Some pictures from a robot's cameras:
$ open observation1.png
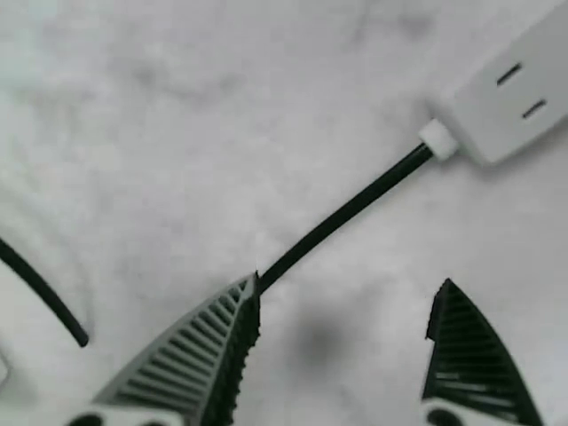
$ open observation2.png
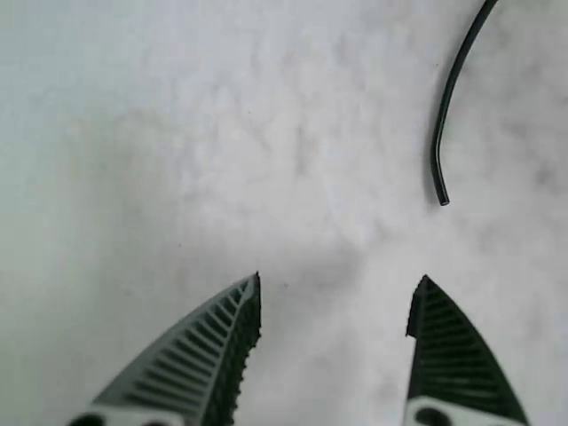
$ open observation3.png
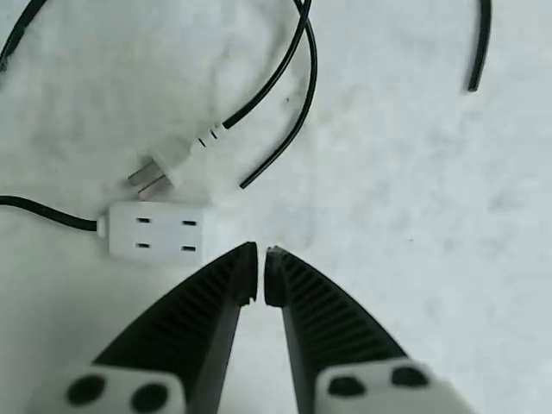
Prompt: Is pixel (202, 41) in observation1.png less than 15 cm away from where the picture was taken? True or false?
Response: True.

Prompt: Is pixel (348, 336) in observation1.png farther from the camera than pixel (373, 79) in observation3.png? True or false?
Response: False.

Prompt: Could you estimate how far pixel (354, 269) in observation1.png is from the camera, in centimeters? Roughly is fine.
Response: 14 cm.

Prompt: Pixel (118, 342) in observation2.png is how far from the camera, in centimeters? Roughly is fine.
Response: 15 cm.

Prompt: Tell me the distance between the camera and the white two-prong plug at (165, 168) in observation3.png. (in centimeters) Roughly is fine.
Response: 20 cm.

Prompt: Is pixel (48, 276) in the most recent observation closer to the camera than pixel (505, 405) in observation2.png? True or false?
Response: False.

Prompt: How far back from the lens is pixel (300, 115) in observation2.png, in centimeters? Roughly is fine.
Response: 15 cm.

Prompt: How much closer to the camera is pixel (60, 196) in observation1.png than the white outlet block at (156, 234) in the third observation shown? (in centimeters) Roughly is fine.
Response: 7 cm.

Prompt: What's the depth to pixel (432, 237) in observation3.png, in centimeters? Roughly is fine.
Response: 19 cm.

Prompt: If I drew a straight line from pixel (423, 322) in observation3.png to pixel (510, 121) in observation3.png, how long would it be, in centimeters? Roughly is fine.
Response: 11 cm.

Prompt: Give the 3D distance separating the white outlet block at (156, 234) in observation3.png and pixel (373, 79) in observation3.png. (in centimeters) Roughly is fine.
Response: 13 cm.

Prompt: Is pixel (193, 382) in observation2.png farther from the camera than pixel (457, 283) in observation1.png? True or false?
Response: False.

